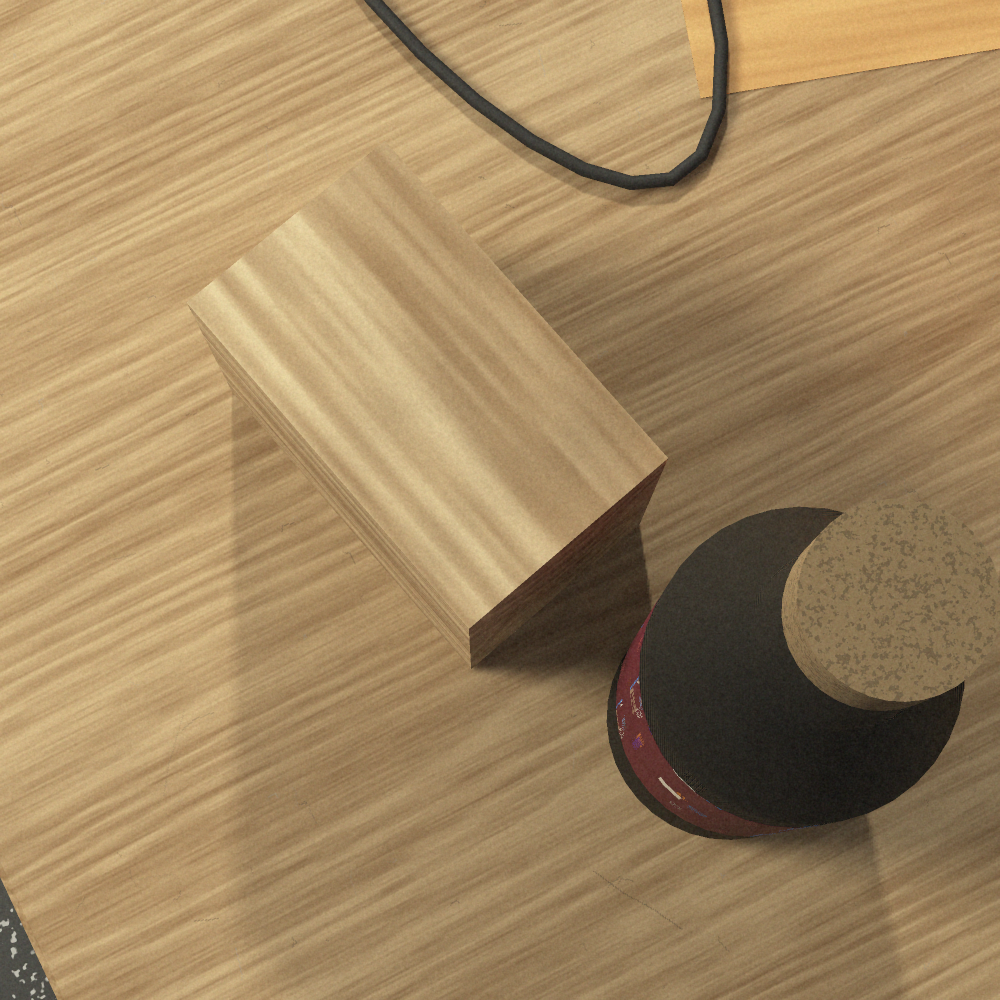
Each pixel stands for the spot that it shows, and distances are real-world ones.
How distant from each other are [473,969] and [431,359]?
0.159 m

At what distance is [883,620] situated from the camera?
318mm

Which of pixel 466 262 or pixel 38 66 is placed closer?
pixel 466 262

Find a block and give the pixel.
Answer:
[428,403]

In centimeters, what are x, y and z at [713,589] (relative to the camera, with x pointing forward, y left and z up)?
(39.1, -3.8, -1.6)

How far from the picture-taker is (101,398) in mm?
559

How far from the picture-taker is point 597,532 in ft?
1.613

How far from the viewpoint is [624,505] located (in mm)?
485

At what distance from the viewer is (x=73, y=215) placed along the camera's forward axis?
567mm

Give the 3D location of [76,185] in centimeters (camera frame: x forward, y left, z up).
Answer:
(56.9, 11.1, 8.2)

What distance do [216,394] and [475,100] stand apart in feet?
0.337

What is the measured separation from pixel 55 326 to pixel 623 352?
0.147m

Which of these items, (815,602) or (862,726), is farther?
(862,726)

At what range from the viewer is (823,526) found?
0.395 metres

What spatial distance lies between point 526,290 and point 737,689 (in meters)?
0.210

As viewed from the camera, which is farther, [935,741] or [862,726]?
[935,741]

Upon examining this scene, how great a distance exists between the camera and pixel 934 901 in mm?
538

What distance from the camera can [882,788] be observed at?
0.397m
